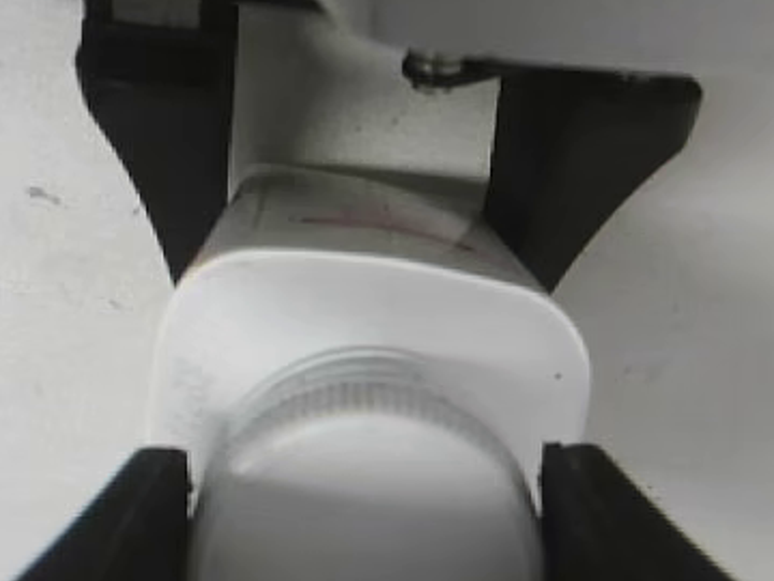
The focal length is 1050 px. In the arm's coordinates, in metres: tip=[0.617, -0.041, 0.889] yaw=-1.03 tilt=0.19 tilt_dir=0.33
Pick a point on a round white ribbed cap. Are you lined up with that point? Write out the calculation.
Round white ribbed cap: pixel (364, 560)
Going straight down, the gripper lands at: (369, 531)
Error right in the image ≈ -0.001 m
Error up in the image ≈ 0.003 m
Image right, in the arm's axes = (cos(yaw), sin(yaw)) = (cos(-1.03), sin(-1.03)) = (0.515, -0.857)
Image up, in the arm's axes = (-sin(yaw), cos(yaw)) = (0.857, 0.515)
Move = error right · image right + error up · image up = -0.001 · (0.515, -0.857) + 0.003 · (0.857, 0.515) = (0.002, 0.002) m
Target = tip + move = (0.617, -0.041) + (0.002, 0.002) = (0.619, -0.039) m
Distance to move = √(0.002² + 0.002²) = 0.003 m
Lined up (within 0.02 m)? 0.003 < 0.02, so yes
